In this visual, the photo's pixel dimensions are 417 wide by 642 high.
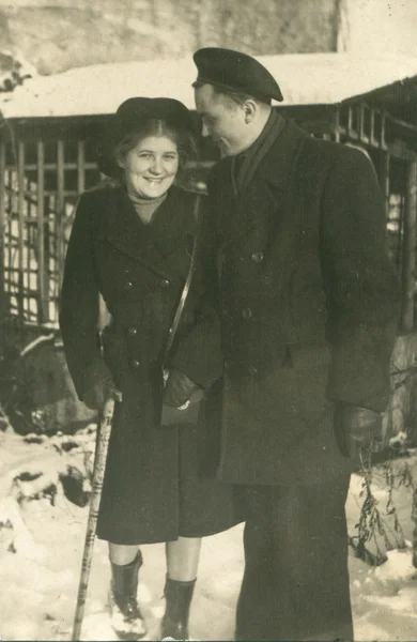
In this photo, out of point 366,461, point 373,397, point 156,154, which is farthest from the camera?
point 366,461

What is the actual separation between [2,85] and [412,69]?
8.50ft

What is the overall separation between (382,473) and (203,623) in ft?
3.66

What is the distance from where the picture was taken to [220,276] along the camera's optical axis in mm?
2408

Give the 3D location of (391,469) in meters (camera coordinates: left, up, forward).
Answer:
(-0.91, -0.73, 3.27)

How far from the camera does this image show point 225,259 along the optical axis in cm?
239

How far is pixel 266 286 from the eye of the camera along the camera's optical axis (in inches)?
91.4

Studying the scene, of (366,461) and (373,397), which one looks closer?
(373,397)

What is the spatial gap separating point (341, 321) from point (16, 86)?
3079 mm

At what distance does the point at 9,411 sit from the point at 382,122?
294cm

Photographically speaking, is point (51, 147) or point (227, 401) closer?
point (227, 401)

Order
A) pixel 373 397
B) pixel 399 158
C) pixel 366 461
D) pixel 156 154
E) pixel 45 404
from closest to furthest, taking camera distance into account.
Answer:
pixel 373 397 → pixel 156 154 → pixel 366 461 → pixel 399 158 → pixel 45 404

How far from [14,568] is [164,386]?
128cm

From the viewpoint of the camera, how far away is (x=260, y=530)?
2426mm

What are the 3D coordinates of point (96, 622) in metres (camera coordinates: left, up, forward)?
(0.49, -1.32, 2.89)

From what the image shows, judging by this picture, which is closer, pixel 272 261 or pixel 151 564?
pixel 272 261

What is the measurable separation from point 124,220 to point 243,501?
1246 millimetres

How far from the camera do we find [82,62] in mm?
3611

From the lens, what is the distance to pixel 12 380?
15.3 ft

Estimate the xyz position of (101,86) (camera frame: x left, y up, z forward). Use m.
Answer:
(0.61, 1.34, 3.77)

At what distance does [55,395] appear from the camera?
4.59 m

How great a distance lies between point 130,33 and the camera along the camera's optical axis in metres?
3.49

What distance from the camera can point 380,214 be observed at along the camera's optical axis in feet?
7.31
